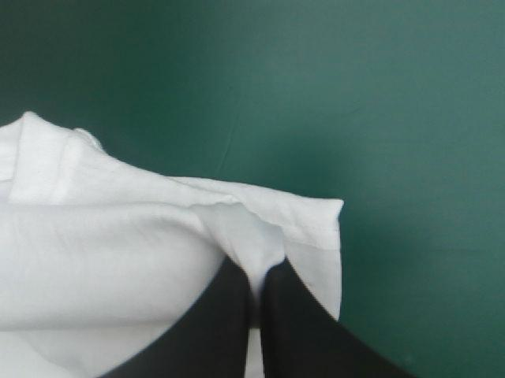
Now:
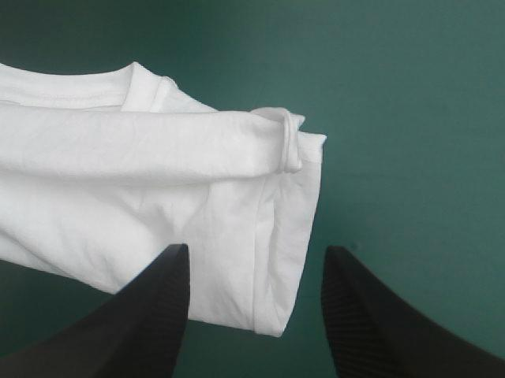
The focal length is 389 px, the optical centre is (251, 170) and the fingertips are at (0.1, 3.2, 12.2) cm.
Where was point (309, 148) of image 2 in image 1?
[317, 226]
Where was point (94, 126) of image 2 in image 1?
out of view
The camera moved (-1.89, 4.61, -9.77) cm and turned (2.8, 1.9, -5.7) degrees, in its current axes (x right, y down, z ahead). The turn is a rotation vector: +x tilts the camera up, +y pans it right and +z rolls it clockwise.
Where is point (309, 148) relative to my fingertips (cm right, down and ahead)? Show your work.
Match in image 1: (317, 226)
Lens distortion: small
Without the rotation = (317, 226) rotated by (-2.8, -1.9, 5.7) degrees = (297, 251)
Shift in y = 251 - 148 = 103 px
Pixels from centre = 251 - 170 = 81 px
Depth = (focal length * move down - pixels from centre * move ahead) / shift = (389 * 4.61 - 81 * (-9.77)) / 103 = (1793.29 - (-791.37)) / 103 = 2584.66 / 103 = 25.1 cm
Right of the camera = (x - centre x) * depth / focal length = (309 - 251) * 25.1 / 389 = 3.7 cm
Down from the camera = (y - centre y) * depth / focal length = (148 - 170) * 25.1 / 389 = -1.4 cm
From the fingertips = (right, down, depth) - fingertips = (3.7, -1.4, 25.1) - (0.1, 3.2, 12.2) = (3.6, -4.6, 12.9) cm
Between the fingers? no
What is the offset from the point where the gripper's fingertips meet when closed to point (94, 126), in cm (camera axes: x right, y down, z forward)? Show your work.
Match in image 1: out of view, so can't triangulate
Depth: about 24.9 cm
Right of the camera = (x - centre x) * depth / focal length = (94 - 251) * 24.9 / 389 = -10.0 cm
Down from the camera = (y - centre y) * depth / focal length = (126 - 170) * 24.9 / 389 = -2.8 cm
From the fingertips = (right, down, depth) - fingertips = (-10.0, -2.8, 24.9) - (0.1, 3.2, 12.2) = (-10.1, -6.0, 12.7) cm
Between the fingers? no
